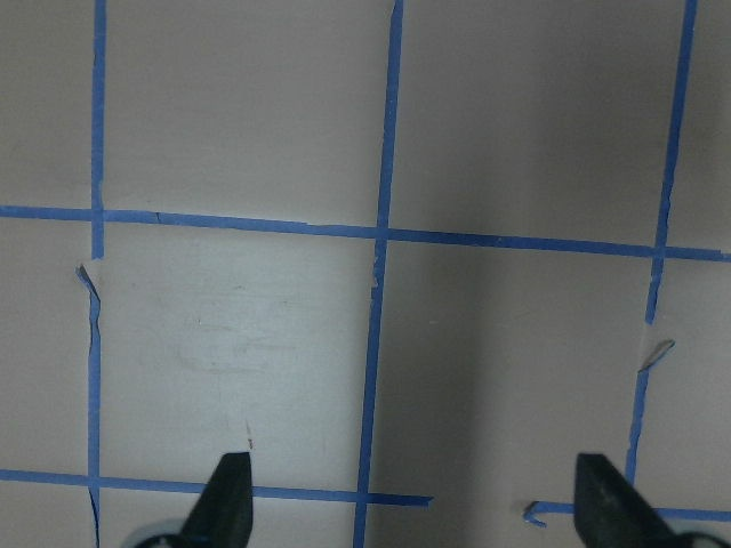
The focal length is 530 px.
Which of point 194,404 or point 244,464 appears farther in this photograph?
point 194,404

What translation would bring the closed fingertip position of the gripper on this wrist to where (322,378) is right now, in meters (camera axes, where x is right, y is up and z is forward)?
(-0.054, -0.035, 0.307)

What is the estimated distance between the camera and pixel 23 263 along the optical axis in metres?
0.453

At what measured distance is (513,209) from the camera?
0.453 meters

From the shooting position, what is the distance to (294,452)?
0.475m

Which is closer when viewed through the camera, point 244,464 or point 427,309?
point 244,464

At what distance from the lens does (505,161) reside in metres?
0.448

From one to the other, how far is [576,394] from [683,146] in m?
0.233

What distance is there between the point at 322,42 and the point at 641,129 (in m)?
0.277

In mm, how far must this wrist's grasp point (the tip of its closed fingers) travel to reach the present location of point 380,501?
353

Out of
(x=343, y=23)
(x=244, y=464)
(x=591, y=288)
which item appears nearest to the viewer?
(x=244, y=464)

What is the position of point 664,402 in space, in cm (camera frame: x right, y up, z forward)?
(26.3, -11.6, 47.3)

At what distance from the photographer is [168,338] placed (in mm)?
462

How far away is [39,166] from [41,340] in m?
0.151

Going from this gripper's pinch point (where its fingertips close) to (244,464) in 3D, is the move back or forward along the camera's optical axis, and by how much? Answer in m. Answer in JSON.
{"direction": "back", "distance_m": 0.021}

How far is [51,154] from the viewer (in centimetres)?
44.4

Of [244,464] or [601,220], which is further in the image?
[601,220]

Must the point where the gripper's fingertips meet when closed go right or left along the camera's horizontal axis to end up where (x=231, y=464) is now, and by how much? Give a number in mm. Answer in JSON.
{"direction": "left", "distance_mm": 48}

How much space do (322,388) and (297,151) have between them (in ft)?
0.681

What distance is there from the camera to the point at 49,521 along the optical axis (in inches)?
18.88

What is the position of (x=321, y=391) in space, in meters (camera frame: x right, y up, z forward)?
(-0.044, -0.105, 0.469)

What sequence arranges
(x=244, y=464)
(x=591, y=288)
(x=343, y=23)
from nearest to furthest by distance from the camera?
1. (x=244, y=464)
2. (x=343, y=23)
3. (x=591, y=288)

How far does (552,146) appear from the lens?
44.7 centimetres

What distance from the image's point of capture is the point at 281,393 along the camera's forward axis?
1.537 ft

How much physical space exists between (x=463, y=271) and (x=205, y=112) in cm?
25.6

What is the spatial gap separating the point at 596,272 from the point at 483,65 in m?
0.201

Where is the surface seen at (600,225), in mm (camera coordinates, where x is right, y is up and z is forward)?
(198, 41, 455)
